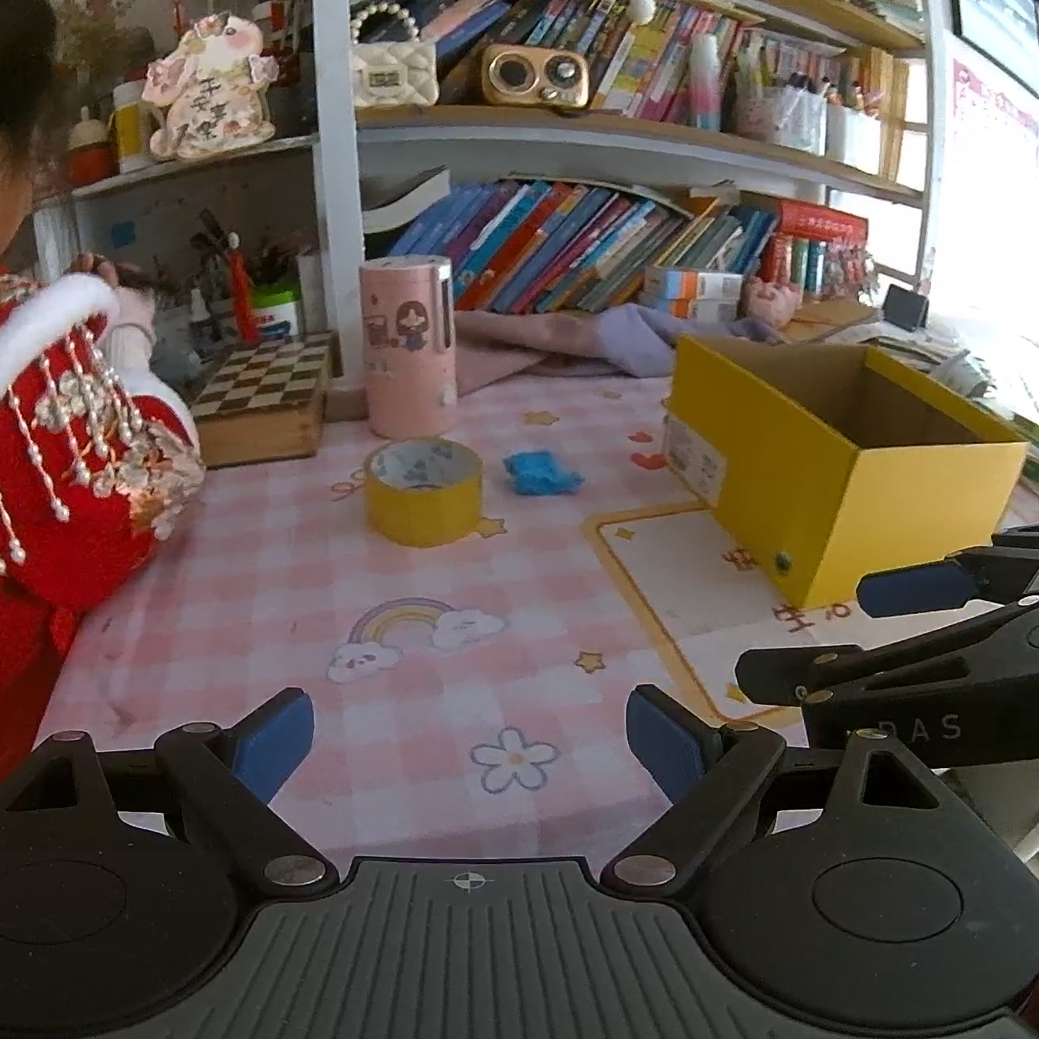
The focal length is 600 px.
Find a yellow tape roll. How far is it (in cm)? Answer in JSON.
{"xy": [436, 510], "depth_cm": 39.4}
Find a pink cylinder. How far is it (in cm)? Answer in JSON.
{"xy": [410, 340], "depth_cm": 48.8}
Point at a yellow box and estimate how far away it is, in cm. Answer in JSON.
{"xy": [840, 463], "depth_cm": 28.7}
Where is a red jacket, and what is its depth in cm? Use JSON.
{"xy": [10, 521], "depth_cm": 23.4}
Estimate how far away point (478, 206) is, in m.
0.687
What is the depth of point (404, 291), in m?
0.462
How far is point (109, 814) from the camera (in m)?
0.064
